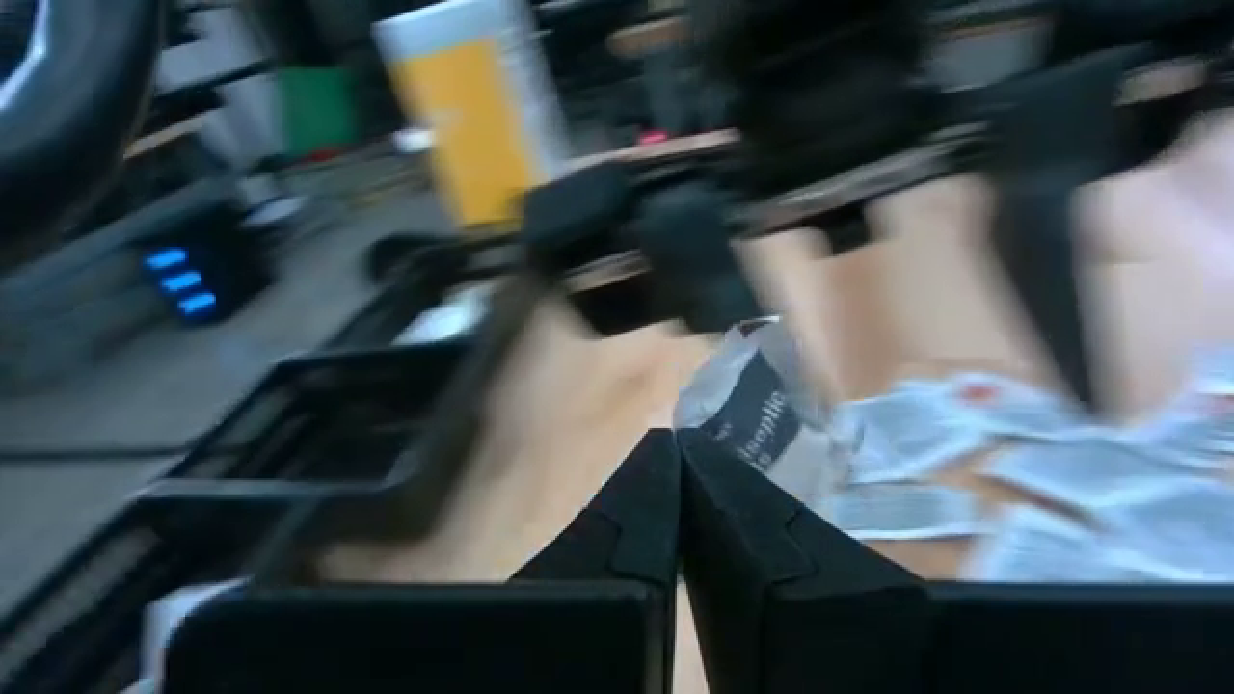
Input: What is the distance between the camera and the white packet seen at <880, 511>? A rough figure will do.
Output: 0.25 m
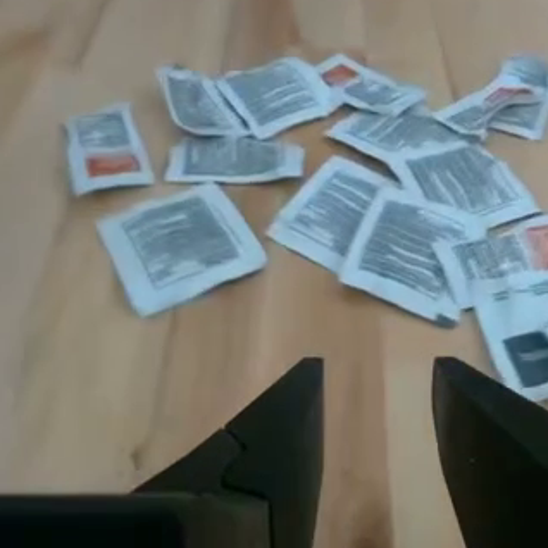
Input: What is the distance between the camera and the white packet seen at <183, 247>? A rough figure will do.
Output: 0.22 m
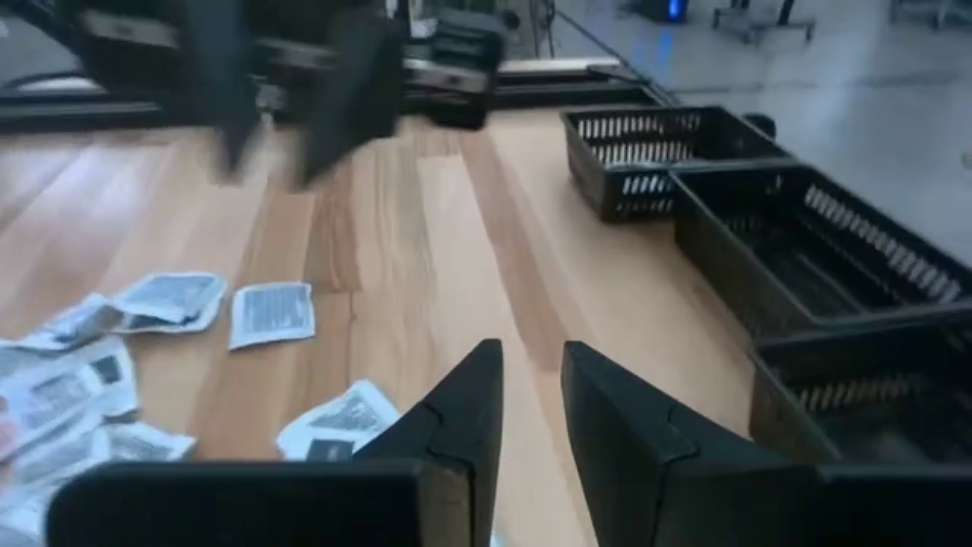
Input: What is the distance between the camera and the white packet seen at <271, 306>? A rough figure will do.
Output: 0.30 m
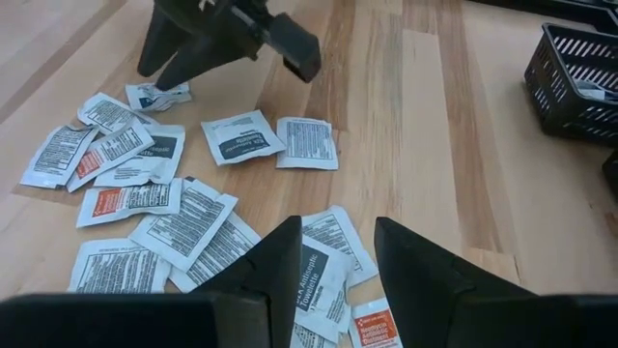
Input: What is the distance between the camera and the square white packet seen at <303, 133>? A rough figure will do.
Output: 0.26 m
